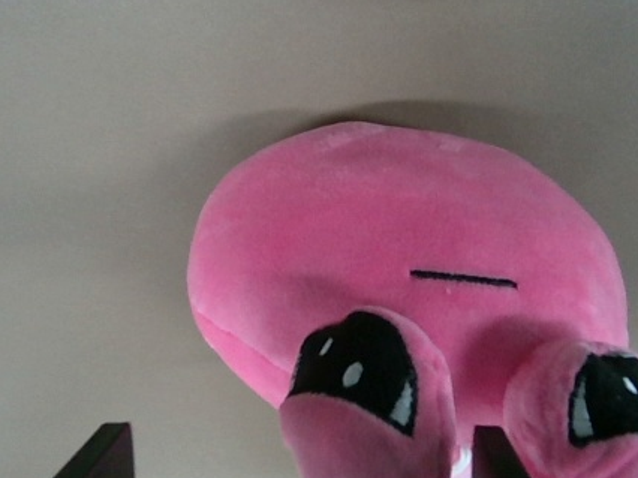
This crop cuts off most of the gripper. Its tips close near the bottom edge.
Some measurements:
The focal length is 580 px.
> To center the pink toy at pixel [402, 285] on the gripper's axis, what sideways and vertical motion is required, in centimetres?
3.0 centimetres to the right; 4.7 centimetres up
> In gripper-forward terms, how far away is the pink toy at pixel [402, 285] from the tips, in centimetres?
~1.7 centimetres
